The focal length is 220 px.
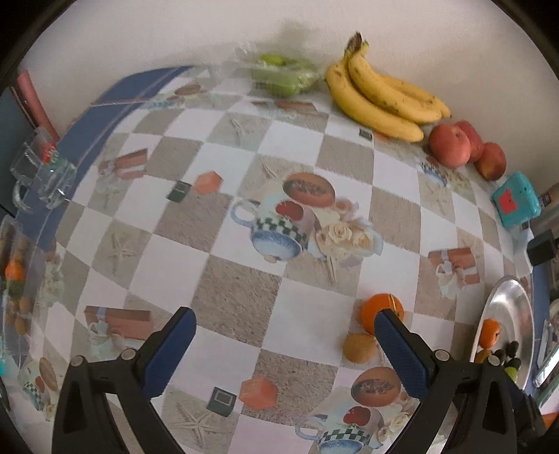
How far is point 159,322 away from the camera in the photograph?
153 millimetres

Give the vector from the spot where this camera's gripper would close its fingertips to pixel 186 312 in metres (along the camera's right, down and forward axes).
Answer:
(-0.047, -0.002, -0.036)

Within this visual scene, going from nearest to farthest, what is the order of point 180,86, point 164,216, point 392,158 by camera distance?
point 164,216, point 392,158, point 180,86

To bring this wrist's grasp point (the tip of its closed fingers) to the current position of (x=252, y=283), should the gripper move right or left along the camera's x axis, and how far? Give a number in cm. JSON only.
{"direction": "left", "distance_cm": 2.5}

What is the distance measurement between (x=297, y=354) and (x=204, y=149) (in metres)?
0.230

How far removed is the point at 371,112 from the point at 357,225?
0.172 metres

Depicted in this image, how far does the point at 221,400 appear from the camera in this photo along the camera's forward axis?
0.134 m

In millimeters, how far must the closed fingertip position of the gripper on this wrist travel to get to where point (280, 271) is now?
50

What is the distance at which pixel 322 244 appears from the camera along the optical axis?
0.620ft

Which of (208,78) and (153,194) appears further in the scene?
(208,78)

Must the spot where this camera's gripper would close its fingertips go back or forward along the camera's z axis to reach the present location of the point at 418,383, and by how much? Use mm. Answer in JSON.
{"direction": "back", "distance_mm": 74}

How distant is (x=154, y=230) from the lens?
0.182 meters

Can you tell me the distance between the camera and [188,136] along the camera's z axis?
22.1 centimetres

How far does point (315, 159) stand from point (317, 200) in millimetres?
54

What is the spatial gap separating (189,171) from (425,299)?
0.279 meters

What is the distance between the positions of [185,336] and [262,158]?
0.189 meters

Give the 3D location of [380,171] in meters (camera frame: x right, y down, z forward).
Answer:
(0.114, -0.087, 0.223)

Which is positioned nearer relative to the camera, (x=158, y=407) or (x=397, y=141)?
(x=158, y=407)

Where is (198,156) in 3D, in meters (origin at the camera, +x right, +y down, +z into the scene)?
(-0.095, -0.100, 0.213)

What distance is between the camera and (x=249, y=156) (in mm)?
217

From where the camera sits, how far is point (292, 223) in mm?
194

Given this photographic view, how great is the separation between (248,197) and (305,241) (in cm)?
6.8

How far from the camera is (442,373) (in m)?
0.051

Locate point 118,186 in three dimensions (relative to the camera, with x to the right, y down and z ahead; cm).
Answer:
(-19.7, -7.1, 19.5)

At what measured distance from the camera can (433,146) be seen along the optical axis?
0.243 m

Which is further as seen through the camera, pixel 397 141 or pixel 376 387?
pixel 397 141

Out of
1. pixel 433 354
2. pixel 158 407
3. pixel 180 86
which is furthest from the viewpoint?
pixel 180 86
